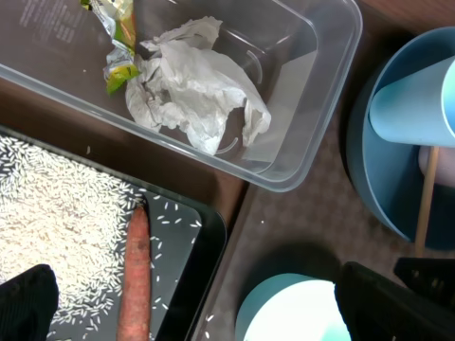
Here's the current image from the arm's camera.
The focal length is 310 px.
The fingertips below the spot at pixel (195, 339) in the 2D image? no
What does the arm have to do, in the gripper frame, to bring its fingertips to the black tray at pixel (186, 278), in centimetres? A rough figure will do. left 1, down 14, forward 13
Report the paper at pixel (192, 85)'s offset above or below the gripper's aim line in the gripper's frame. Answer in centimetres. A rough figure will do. up 3
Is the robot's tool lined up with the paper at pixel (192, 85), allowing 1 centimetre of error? no
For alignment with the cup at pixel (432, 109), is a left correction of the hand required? no
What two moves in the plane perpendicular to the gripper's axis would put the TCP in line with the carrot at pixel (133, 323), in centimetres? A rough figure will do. left 5, down 14
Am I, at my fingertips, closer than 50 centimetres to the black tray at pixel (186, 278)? yes
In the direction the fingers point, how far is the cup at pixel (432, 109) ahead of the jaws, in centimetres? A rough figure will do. 16
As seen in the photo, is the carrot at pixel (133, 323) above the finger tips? no
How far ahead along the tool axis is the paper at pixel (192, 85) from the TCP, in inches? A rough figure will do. 6
